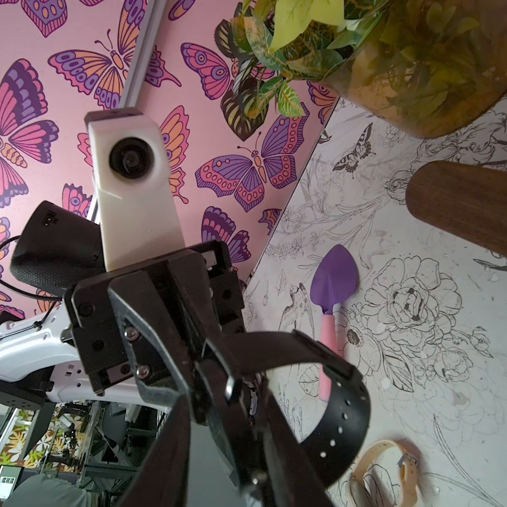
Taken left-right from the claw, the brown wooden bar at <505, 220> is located 0.18 m to the right.
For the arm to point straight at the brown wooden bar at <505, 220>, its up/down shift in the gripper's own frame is 0.02 m up.
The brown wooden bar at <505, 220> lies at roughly 0.19 m from the camera.
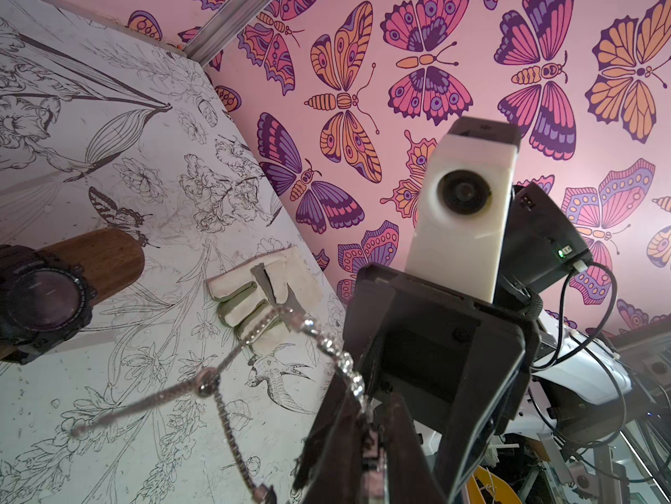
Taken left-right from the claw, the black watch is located 0.21 m to the left.
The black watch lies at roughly 0.18 m from the camera.
